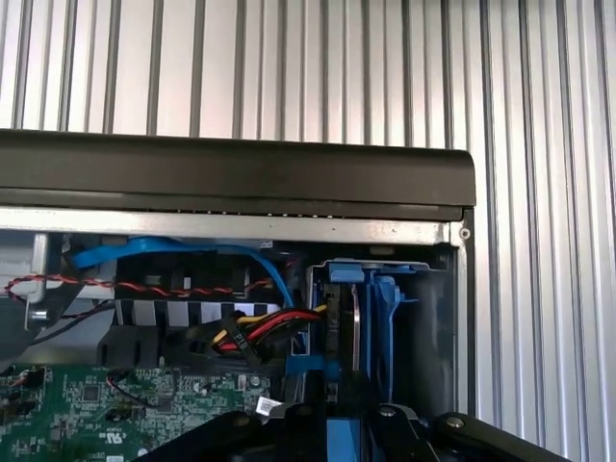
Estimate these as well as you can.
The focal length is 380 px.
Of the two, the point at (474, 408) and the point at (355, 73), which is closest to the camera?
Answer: the point at (474, 408)
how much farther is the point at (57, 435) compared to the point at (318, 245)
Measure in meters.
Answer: ~0.107 meters
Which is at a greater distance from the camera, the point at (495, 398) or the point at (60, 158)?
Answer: the point at (495, 398)
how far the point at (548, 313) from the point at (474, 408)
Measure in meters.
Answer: ~0.243 meters
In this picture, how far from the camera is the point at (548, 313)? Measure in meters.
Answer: ~0.358 meters
